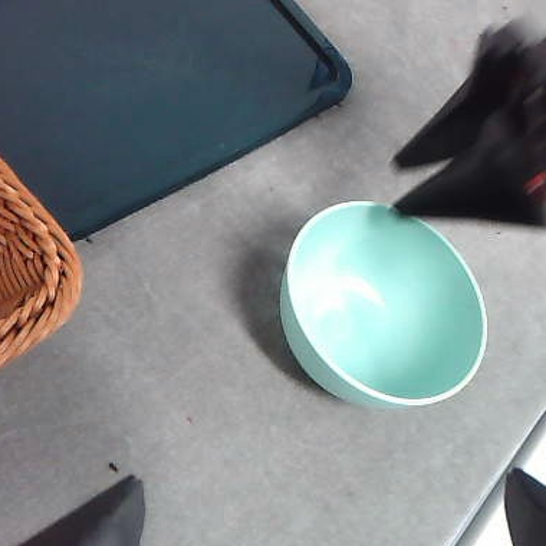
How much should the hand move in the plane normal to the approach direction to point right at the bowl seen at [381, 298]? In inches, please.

1.3 to the right / 2.0 down

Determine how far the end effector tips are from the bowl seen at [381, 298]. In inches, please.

11.5

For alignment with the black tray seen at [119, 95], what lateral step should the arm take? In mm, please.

124 to the left

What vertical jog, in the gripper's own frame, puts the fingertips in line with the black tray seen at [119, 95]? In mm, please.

68 up

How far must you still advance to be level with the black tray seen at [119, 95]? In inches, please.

12.2

